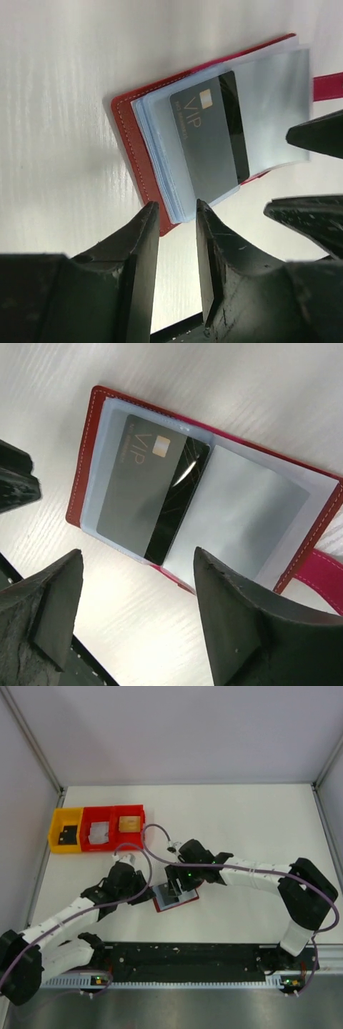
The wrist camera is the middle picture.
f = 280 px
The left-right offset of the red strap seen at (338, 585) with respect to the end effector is 4.3 inches to the right.
